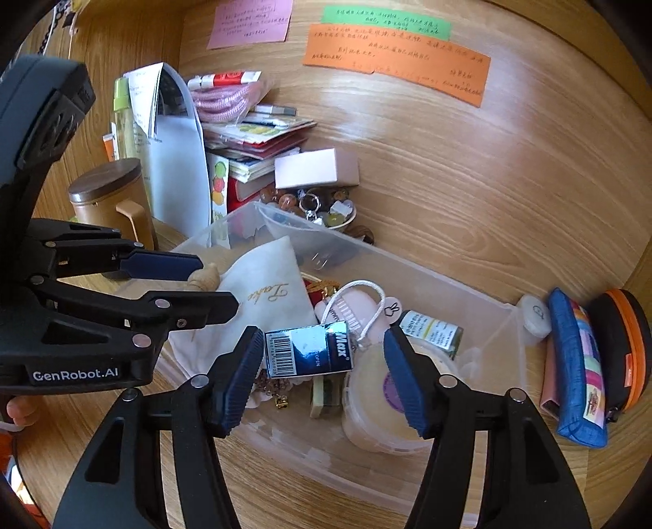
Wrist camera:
[INFO] pixel (472, 169) distance from viewpoint: 225 millimeters
[INFO] pixel (321, 168) distance from viewpoint: 231 millimeters
[INFO] pixel (120, 215) distance from viewpoint: 177 millimeters
[INFO] pixel (286, 119) distance from viewpoint: 238 millimeters
